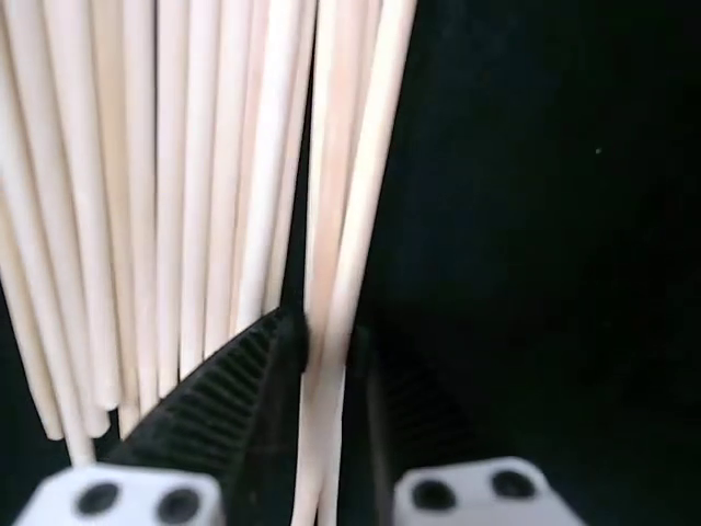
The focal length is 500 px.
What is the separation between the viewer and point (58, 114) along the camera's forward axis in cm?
10.4

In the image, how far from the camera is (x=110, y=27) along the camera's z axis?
97 mm

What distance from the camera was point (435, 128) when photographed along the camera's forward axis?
0.343 feet

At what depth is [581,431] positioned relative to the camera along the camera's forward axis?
136mm

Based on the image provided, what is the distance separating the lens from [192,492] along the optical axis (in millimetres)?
76

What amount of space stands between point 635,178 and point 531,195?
2.2cm

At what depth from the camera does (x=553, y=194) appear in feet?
0.357

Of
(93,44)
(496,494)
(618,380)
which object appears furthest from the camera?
(618,380)

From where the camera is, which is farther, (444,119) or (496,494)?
(444,119)

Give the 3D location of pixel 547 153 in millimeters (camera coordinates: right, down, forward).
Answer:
(43, -21, 105)

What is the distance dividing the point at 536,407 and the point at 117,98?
125mm

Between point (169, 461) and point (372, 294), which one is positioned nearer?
point (169, 461)

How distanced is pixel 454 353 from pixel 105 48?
104mm

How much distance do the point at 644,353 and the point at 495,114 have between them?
72mm

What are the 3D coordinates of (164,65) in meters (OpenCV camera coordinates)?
(-0.035, -0.038, 0.099)

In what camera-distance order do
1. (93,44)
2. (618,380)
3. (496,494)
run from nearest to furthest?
(496,494) → (93,44) → (618,380)

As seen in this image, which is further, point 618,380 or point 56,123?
point 618,380

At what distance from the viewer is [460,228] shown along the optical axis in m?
0.112

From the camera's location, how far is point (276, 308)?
0.405 feet

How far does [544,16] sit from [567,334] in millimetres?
73

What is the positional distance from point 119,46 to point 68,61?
1.0 centimetres

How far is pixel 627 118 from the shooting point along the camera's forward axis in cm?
10.2

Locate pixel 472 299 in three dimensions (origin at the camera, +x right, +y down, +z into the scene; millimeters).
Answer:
(31, 11, 120)
